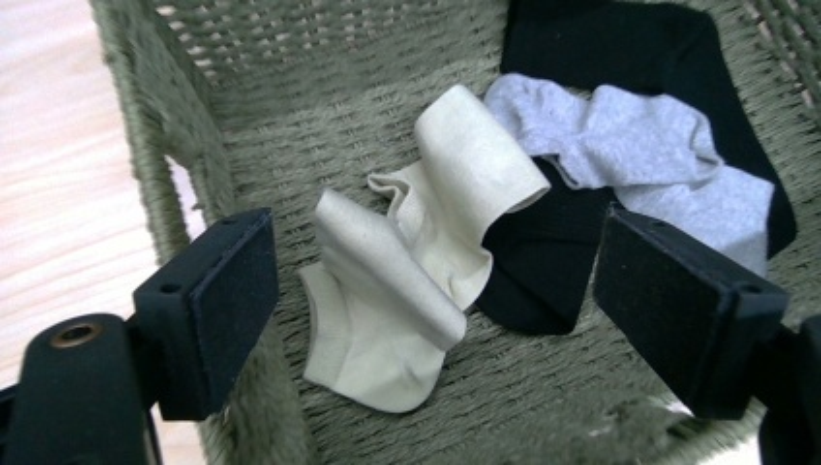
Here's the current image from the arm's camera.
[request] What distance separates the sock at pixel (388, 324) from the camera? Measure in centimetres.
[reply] The depth is 23.3 centimetres.
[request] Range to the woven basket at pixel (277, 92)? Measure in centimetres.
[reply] The woven basket at pixel (277, 92) sits about 26.6 centimetres away.
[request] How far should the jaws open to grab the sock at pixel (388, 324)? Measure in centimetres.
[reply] Just about 9.3 centimetres.
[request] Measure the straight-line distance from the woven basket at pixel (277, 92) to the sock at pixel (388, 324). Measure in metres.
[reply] Around 0.161 metres.
